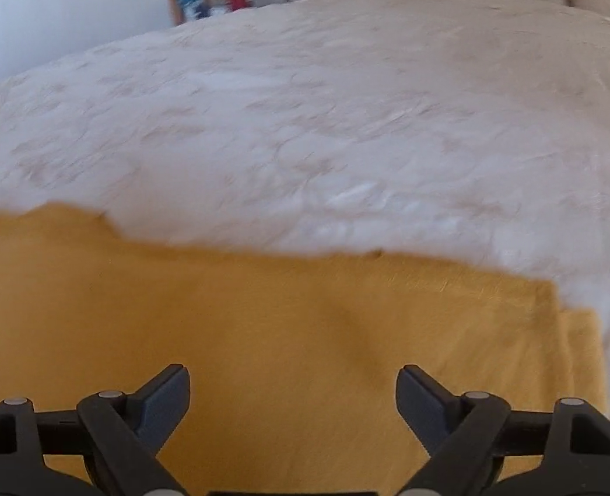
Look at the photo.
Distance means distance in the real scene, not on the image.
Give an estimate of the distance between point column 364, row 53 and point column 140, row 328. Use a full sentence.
Between point column 364, row 53 and point column 140, row 328, the distance is 59.0 cm.
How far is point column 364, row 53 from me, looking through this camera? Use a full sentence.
The range from the camera to point column 364, row 53 is 64.2 cm.
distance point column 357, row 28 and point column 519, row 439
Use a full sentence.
Point column 357, row 28 and point column 519, row 439 are 83.5 cm apart.
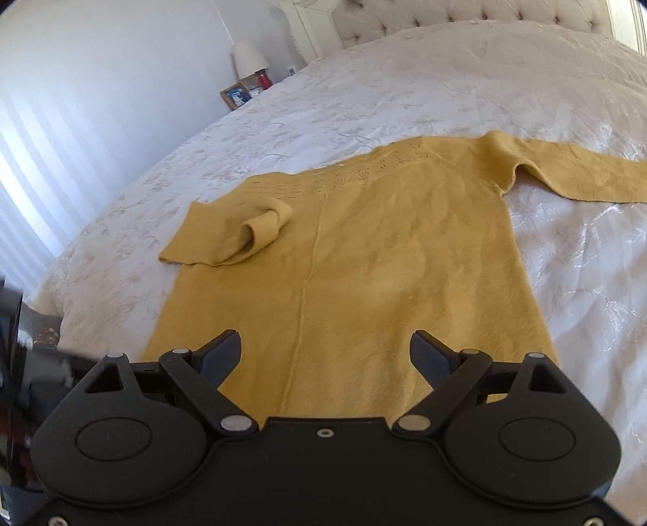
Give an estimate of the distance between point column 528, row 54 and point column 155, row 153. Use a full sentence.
Between point column 528, row 54 and point column 155, row 153, the distance is 170.6 cm.
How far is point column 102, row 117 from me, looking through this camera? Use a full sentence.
The range from the camera to point column 102, row 117 is 107.6 cm.
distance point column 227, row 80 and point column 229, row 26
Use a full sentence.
Point column 227, row 80 and point column 229, row 26 are 41.5 cm apart.
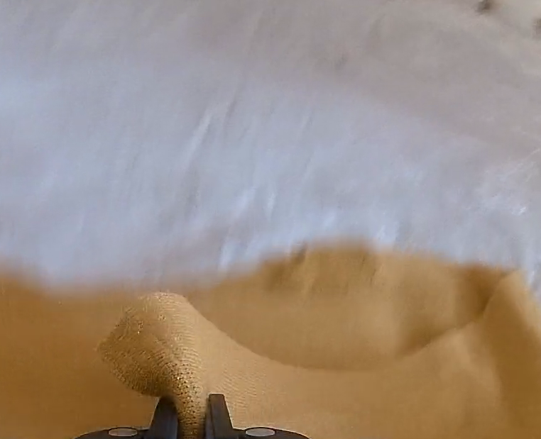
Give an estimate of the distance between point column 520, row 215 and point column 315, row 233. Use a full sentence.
Between point column 520, row 215 and point column 315, row 233, the distance is 23.6 cm.
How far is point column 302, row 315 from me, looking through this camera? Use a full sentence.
The range from the camera to point column 302, row 315 is 31.0 cm.
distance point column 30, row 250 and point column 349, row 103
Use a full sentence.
Point column 30, row 250 and point column 349, row 103 are 46.7 cm apart.
